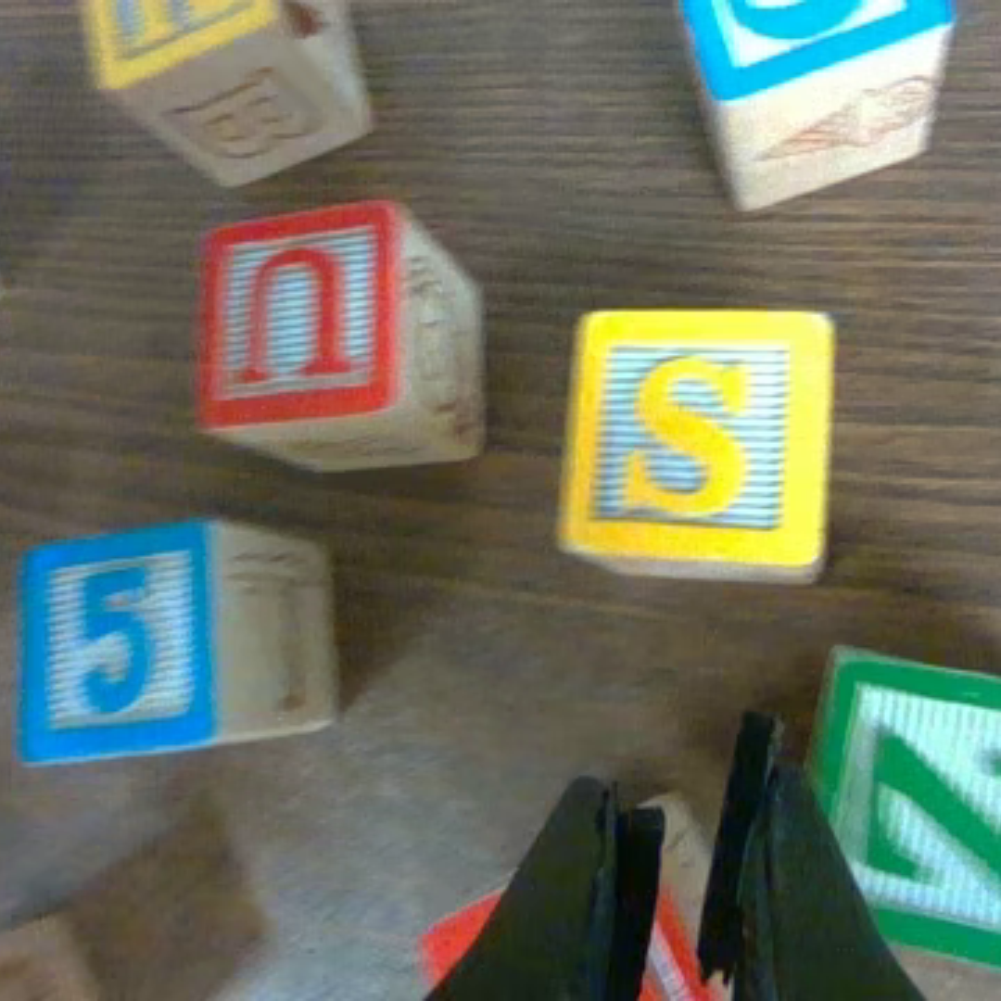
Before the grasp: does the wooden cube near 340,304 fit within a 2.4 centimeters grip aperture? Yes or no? no
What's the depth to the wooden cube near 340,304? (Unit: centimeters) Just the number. 12.2
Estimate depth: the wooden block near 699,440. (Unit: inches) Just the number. 4.3
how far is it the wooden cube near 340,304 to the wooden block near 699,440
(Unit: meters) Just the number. 0.053
